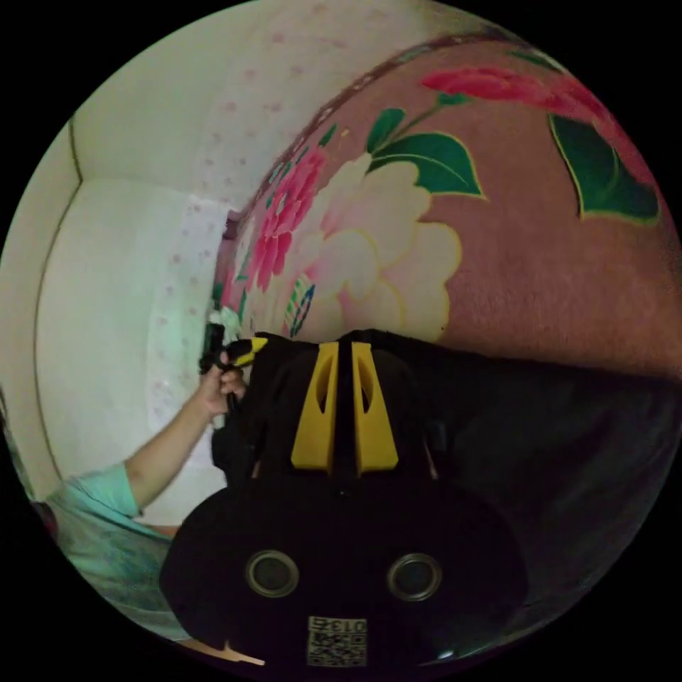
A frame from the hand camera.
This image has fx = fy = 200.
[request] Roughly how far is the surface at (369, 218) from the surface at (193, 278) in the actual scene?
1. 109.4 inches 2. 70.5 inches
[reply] 2
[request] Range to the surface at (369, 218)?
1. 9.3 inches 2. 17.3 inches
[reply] 1
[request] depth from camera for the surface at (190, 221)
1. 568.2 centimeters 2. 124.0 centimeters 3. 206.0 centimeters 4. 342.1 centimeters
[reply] 2
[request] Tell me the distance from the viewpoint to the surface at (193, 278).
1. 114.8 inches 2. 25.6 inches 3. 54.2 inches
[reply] 3
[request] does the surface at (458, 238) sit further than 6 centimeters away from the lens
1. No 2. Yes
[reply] 2
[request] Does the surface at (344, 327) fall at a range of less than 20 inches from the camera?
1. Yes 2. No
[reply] 1
